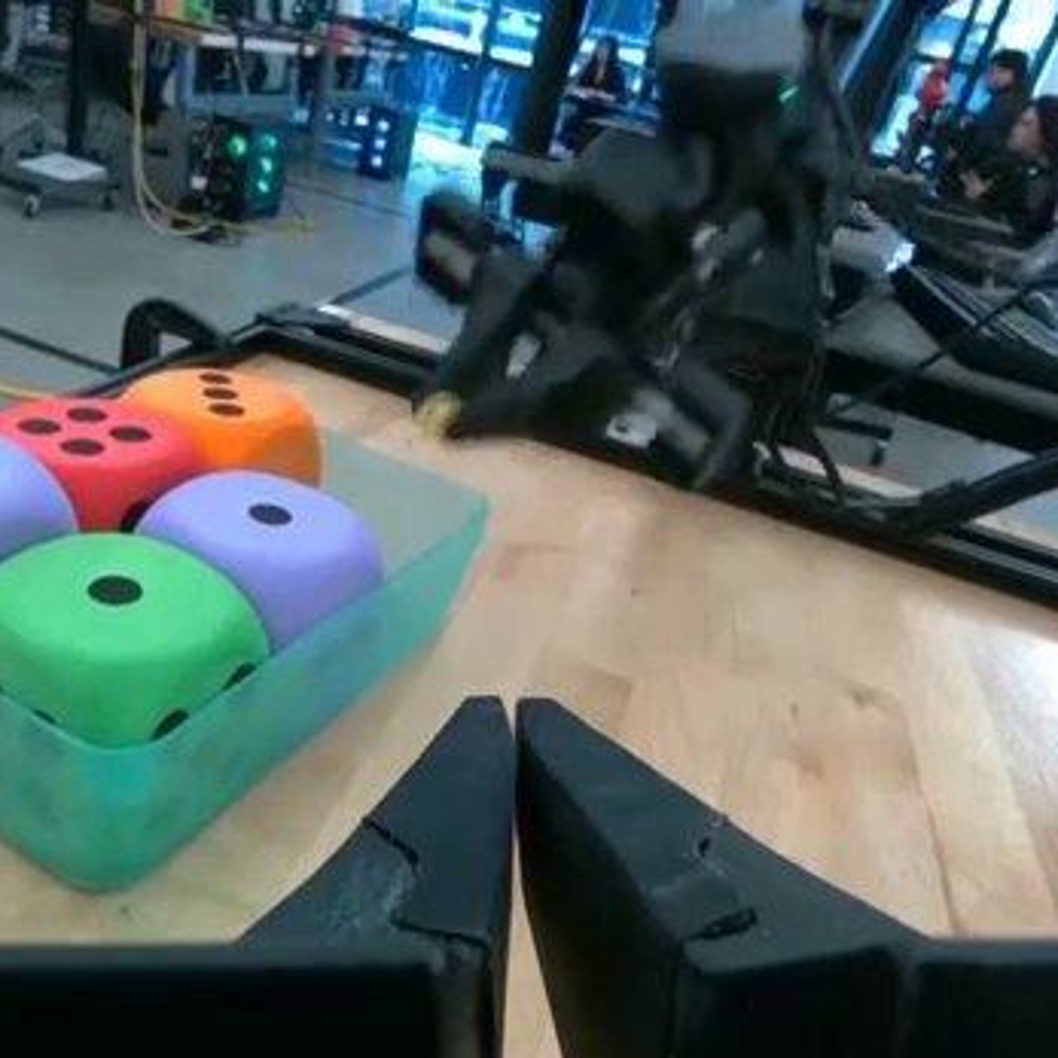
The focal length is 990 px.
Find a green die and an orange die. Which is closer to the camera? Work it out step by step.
Green die: at (102, 626), depth ≈ 29.6 cm
Orange die: at (239, 413), depth ≈ 45.0 cm
Compare the depths: 29.6 < 45.0
Closer to the camera: green die
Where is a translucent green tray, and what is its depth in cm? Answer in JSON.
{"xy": [96, 809], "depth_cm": 29.0}
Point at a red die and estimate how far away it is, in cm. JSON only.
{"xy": [117, 452], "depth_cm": 39.2}
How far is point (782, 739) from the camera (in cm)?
47.0
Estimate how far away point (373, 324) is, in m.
0.859
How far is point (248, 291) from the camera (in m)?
3.751
